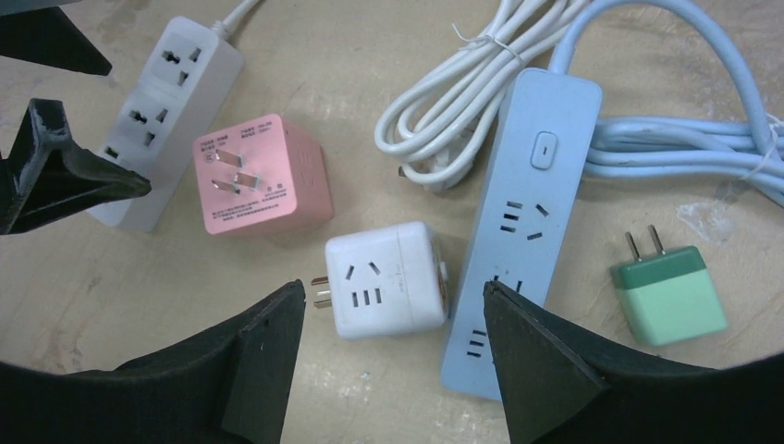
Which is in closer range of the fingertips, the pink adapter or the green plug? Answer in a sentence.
Measured against the pink adapter and the green plug, the gripper tips sit closer to the pink adapter.
